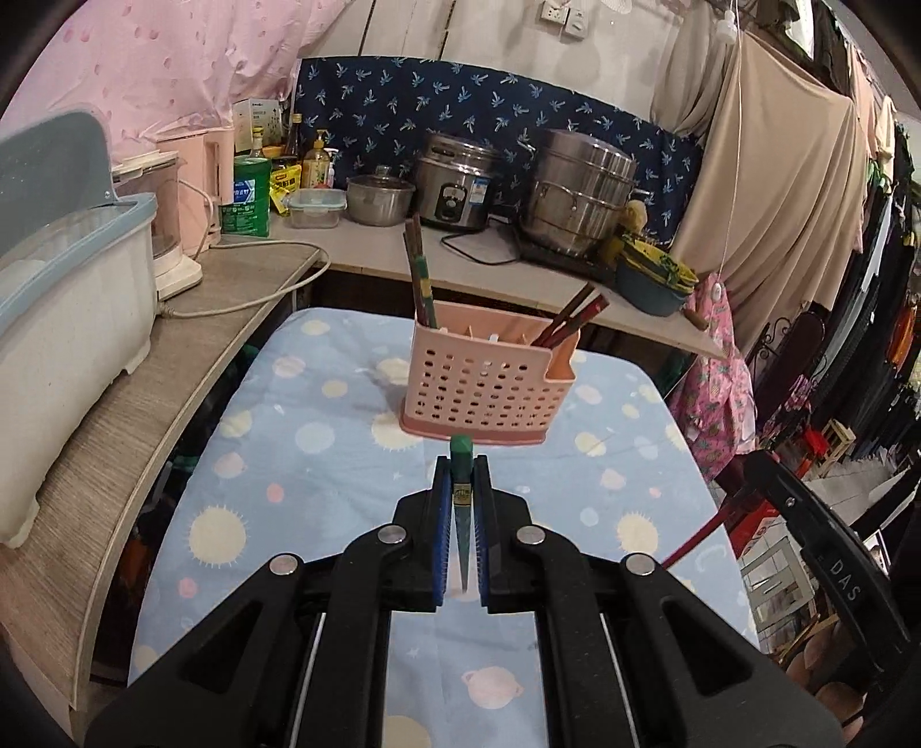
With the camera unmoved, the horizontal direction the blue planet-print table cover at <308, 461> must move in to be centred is right.
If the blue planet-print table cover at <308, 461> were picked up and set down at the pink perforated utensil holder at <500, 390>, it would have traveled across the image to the right.
